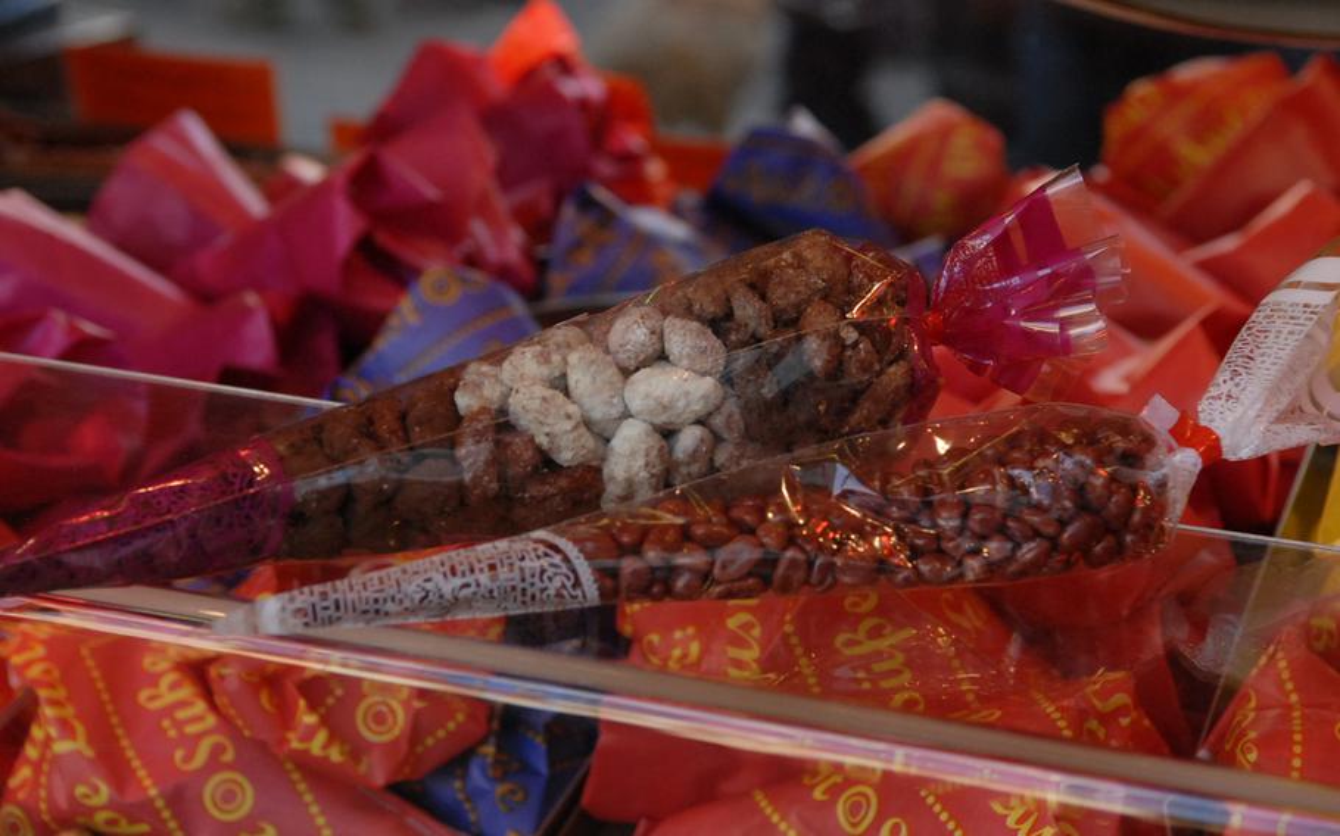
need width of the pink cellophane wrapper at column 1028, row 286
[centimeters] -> 5.0 centimeters
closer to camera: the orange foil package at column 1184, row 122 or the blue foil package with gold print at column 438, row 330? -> the blue foil package with gold print
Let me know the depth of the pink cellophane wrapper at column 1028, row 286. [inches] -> 18.2 inches
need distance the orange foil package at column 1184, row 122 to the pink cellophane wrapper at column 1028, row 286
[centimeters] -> 36.5 centimeters
